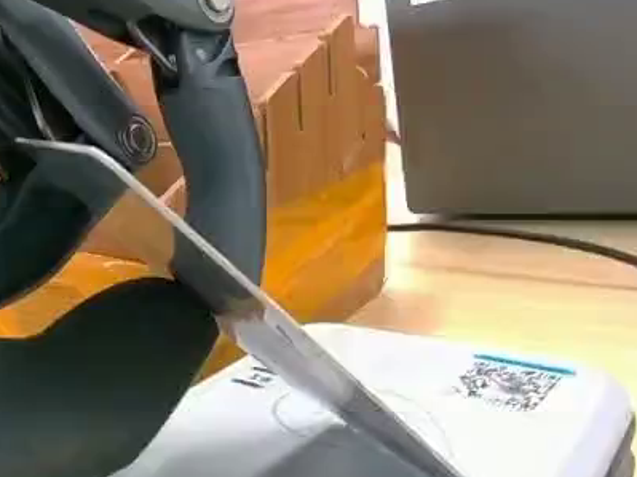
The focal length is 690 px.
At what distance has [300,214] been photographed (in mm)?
266

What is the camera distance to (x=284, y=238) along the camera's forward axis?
0.258m

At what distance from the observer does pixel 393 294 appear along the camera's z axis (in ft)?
1.095

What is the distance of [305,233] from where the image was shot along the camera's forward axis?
272mm
